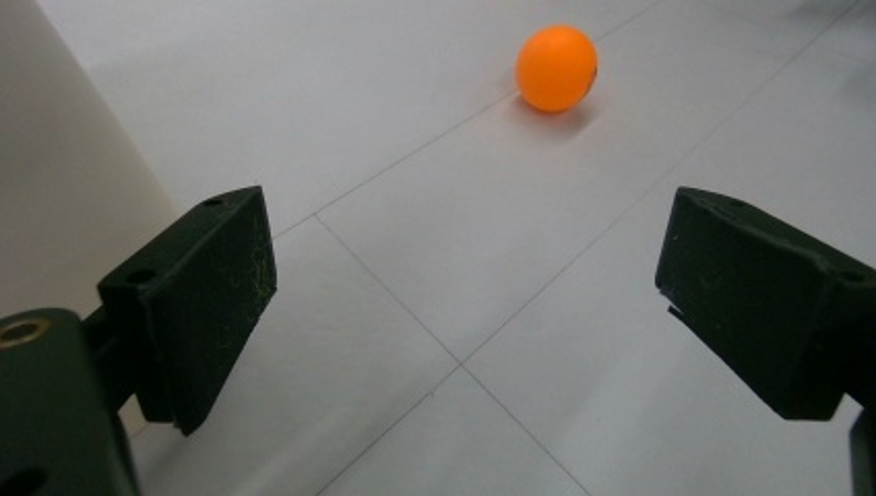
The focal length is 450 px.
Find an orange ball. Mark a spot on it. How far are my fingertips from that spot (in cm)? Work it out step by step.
Where the fingertips would meet: pixel (457, 228), depth ≈ 10.8 cm
Orange ball: pixel (558, 54), depth ≈ 20.8 cm
Forward = object depth − fingertip depth = 20.8 − 10.8 = 10.0 cm
Right of the fingertips ≈ 5.2 cm
Down from the fingertips ≈ -8.6 cm
Straight-line distance = √(forward² + right² + down²) = √(10.0² + 5.2² + (-8.6)²) = 14.2 cm
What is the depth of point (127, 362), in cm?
6.4
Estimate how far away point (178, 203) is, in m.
0.197
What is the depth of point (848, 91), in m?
0.249
